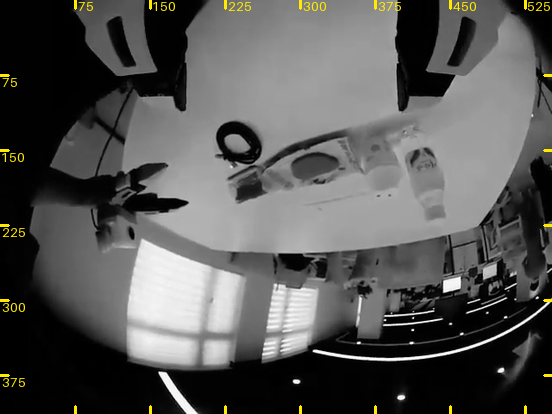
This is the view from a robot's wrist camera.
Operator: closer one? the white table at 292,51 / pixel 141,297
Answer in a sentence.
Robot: When the white table at 292,51 and pixel 141,297 are compared by distance to the camera, the closer is the white table at 292,51.
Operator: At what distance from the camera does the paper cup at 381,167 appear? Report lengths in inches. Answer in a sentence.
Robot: The paper cup at 381,167 has a depth from the camera of 10.7 inches.
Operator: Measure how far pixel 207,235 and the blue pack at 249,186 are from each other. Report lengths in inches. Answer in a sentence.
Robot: Between pixel 207,235 and the blue pack at 249,186, the distance is 26.8 inches.
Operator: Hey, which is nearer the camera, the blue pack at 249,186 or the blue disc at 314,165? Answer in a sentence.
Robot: From the camera's viewpoint, the closer of the blue pack at 249,186 and the blue disc at 314,165 is the blue disc.
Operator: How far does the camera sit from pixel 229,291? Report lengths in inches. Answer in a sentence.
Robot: In this image, the depth of pixel 229,291 is roughly 94.2 inches.
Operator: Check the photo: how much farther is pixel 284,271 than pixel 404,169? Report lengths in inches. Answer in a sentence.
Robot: The distance from the camera to pixel 284,271 exceeds that to pixel 404,169 by 85.1 inches.
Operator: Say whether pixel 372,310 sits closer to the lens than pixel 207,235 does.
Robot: no
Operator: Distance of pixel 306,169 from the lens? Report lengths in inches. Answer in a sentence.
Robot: Pixel 306,169 lies at roughly 16.1 inches from the camera.
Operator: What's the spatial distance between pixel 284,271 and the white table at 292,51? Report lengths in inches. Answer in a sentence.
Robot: The actual distance between pixel 284,271 and the white table at 292,51 is close to 105.4 inches.
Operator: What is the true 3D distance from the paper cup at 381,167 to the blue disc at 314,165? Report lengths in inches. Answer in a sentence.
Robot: The Euclidean distance from the paper cup at 381,167 to the blue disc at 314,165 measures 6.1 inches.
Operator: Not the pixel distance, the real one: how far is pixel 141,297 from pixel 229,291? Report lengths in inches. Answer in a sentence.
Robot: The segment joining pixel 141,297 and pixel 229,291 has a length of 52.4 inches.
